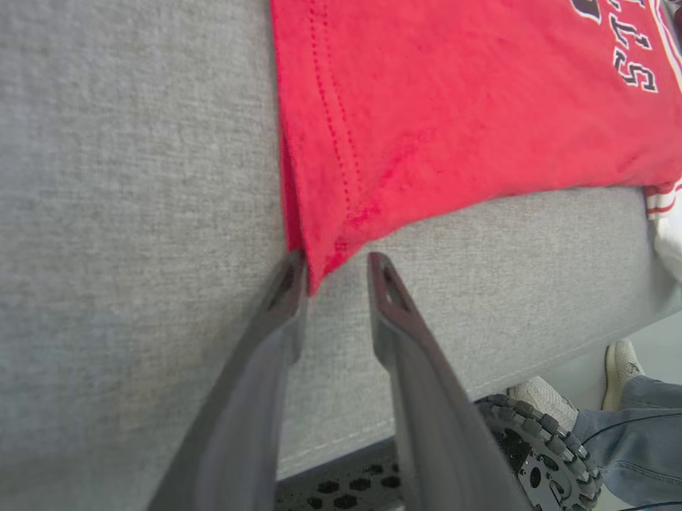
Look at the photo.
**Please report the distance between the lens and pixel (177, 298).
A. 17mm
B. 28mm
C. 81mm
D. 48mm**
C.

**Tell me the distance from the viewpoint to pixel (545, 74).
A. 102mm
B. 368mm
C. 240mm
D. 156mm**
D.

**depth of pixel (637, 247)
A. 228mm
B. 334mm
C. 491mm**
A.

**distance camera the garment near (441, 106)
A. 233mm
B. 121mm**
B.

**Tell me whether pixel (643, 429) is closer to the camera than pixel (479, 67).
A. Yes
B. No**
B.

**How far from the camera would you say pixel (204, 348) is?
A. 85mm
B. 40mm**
A.

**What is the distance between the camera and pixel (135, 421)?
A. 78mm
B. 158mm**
A.

